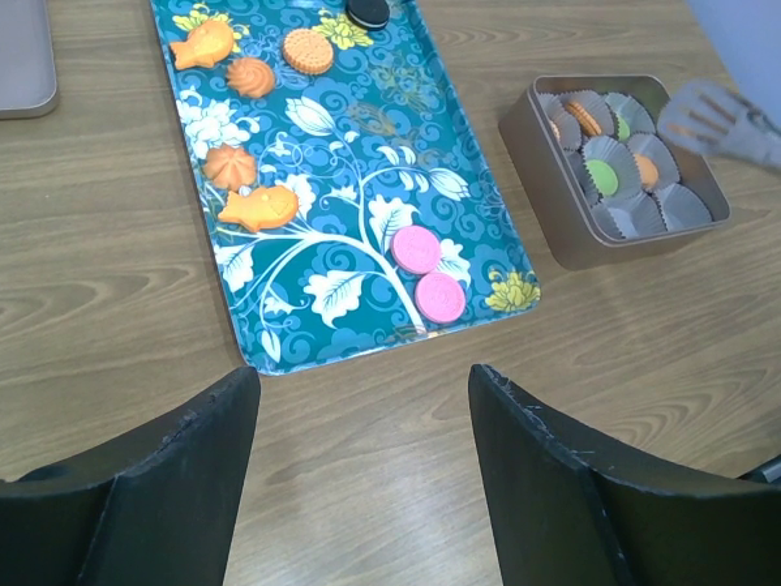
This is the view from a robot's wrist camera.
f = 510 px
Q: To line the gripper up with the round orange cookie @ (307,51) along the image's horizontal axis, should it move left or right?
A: left
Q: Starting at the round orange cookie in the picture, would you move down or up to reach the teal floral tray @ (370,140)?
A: down
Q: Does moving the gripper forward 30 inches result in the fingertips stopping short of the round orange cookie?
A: no
